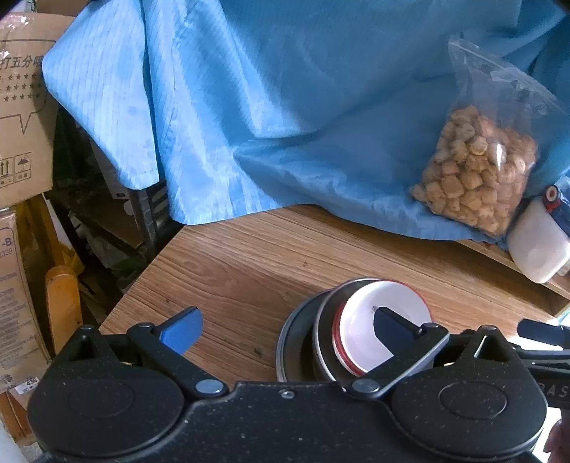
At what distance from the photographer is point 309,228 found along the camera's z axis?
0.381 meters

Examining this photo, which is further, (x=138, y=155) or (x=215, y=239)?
(x=215, y=239)

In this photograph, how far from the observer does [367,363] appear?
189mm

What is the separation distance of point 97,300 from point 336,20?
988mm

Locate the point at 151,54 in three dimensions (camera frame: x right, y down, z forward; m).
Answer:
(-0.126, -0.173, 0.173)

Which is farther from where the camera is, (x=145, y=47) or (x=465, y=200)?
(x=465, y=200)

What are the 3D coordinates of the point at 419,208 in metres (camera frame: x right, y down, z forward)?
(0.181, -0.049, 0.334)

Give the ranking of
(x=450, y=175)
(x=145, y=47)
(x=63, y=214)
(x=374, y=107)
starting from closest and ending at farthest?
(x=145, y=47) < (x=450, y=175) < (x=374, y=107) < (x=63, y=214)

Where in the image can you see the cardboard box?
[21,106]

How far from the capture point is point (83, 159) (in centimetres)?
40.7

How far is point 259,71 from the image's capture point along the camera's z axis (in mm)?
283

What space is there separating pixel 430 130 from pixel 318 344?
0.328 metres

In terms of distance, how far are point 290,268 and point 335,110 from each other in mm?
222

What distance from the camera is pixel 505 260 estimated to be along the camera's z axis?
0.306m

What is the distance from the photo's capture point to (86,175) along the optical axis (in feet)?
1.383

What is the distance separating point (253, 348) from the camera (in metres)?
0.246

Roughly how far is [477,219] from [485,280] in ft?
0.435

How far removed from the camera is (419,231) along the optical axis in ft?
1.089
